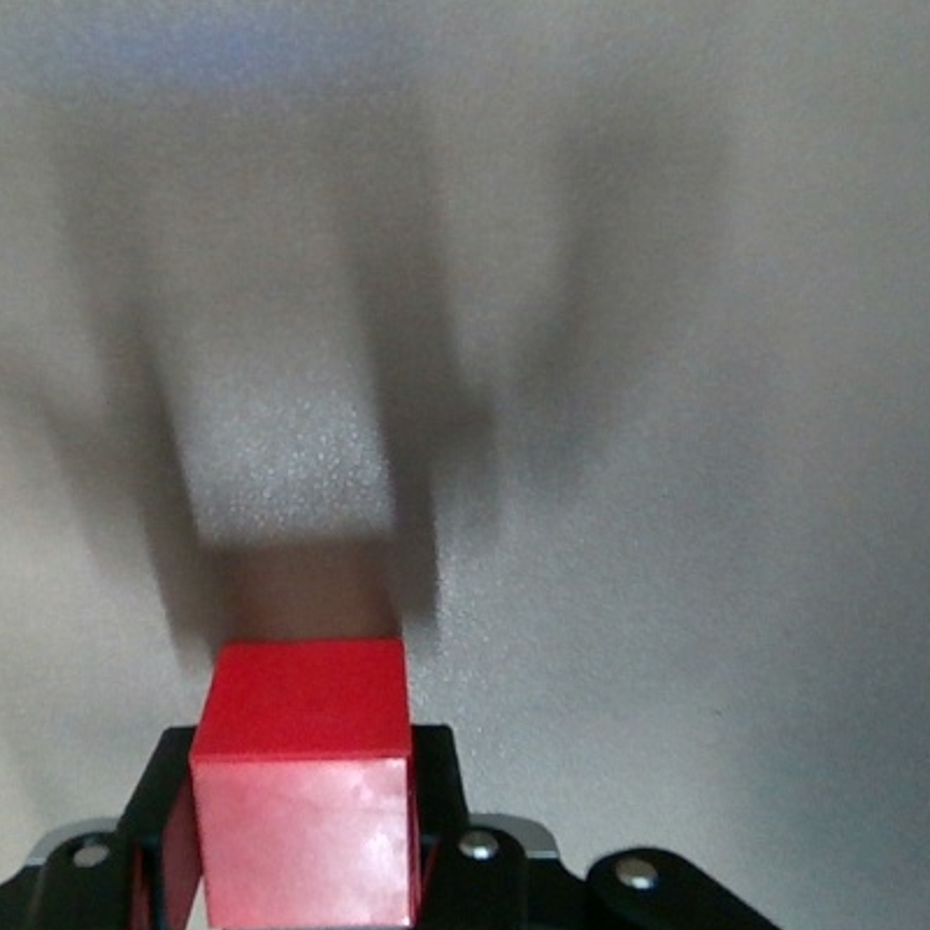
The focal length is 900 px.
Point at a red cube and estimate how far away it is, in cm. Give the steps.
Pixel: (301, 756)
Endpoints: (296, 643), (310, 927)
Size in the image = √((310 − 296)² + (927 − 643)²) = 284 px
True size ≈ 4.7 cm
Depth = focal length × true size / size in the image = 900 × 4.7 / 284 = 14.9 cm
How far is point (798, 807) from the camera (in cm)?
19.9
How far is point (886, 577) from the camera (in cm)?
17.2
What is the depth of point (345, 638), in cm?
17.1
